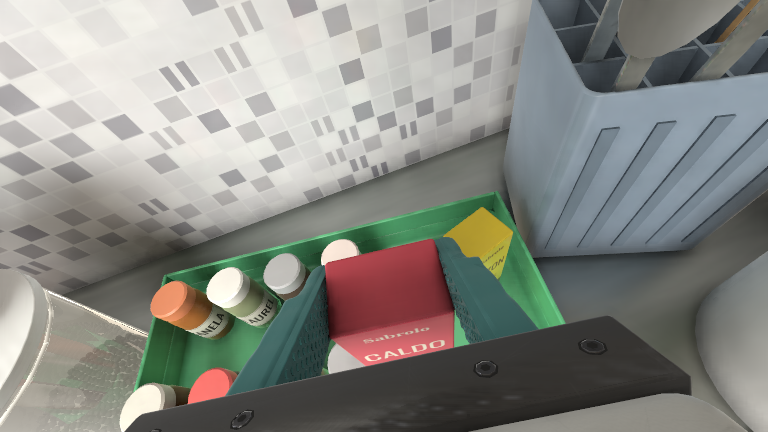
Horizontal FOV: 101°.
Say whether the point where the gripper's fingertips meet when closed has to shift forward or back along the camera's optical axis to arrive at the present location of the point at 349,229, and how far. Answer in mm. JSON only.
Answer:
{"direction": "forward", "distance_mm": 231}

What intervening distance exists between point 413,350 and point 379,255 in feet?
0.221

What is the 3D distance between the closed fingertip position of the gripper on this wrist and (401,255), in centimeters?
2.6

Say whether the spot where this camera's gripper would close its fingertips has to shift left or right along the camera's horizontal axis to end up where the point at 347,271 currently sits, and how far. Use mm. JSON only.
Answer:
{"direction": "left", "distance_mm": 20}

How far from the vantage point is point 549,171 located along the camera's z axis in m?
0.299

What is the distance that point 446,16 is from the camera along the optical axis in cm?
37.8

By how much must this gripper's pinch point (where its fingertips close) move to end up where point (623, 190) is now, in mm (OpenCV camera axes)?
(221, -55, 111)

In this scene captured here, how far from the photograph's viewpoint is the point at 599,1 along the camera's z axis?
1.033 ft

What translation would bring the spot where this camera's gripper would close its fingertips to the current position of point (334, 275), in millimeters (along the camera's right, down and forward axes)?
(-27, -1, -21)

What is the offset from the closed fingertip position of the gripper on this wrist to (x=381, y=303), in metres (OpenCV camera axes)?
(-0.003, 0.009, -0.034)

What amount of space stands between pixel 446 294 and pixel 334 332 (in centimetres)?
5.4

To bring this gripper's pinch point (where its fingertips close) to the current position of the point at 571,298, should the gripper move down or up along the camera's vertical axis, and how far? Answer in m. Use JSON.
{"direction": "down", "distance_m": 0.068}

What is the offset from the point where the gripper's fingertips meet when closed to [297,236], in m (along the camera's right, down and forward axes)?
(-0.141, 0.001, 0.328)

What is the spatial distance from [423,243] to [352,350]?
68 millimetres

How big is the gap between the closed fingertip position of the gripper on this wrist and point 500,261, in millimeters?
190

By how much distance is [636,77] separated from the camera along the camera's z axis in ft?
0.683

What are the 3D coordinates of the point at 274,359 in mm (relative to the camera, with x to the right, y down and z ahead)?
(-35, 46, 101)

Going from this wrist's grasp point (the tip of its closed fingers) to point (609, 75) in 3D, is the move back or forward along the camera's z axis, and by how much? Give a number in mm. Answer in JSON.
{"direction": "forward", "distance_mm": 79}

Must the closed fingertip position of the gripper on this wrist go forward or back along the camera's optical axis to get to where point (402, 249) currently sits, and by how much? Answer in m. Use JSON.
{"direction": "back", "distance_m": 0.020}

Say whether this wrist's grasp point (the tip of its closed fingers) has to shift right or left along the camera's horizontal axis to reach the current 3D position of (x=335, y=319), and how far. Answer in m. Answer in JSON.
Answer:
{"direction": "left", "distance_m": 0.024}
